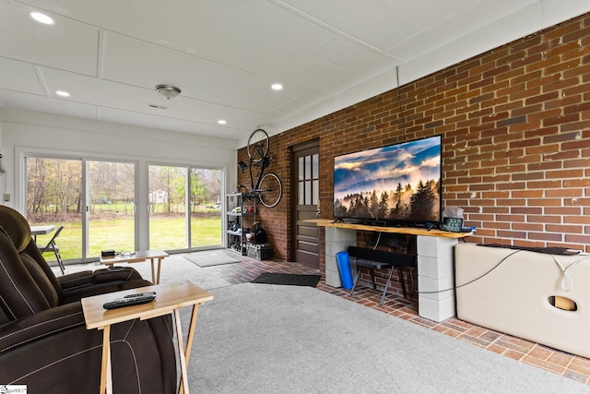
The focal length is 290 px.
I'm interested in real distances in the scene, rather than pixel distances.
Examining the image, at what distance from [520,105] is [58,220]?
7.06 m

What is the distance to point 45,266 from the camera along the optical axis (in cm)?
209

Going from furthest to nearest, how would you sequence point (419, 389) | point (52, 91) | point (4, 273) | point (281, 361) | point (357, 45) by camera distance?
point (52, 91), point (357, 45), point (281, 361), point (419, 389), point (4, 273)

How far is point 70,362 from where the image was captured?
130 cm

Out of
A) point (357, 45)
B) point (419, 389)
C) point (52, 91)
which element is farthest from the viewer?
point (52, 91)

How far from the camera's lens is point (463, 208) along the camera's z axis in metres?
2.91

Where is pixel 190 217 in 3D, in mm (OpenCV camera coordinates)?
(-2433, 472, 6781)

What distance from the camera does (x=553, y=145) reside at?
2.34 meters

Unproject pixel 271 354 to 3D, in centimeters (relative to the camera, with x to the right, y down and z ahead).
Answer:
(-18, 118, 218)

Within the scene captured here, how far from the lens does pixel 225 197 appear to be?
7.33 metres

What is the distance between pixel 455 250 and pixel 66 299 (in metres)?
3.27

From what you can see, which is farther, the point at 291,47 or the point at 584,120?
the point at 291,47

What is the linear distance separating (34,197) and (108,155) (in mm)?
1394

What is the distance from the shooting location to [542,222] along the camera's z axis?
2.41 meters

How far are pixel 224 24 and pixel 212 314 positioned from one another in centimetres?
278

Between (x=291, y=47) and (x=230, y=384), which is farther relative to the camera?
(x=291, y=47)

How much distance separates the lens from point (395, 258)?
3.28m

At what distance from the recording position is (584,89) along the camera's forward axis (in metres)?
2.20

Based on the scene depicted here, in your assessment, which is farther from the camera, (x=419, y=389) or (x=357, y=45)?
(x=357, y=45)

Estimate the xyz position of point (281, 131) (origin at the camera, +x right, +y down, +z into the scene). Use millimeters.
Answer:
(-266, -1304, 5809)

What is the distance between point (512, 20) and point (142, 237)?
6.72 meters

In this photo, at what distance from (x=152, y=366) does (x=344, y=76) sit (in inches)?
142

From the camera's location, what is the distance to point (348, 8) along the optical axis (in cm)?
244
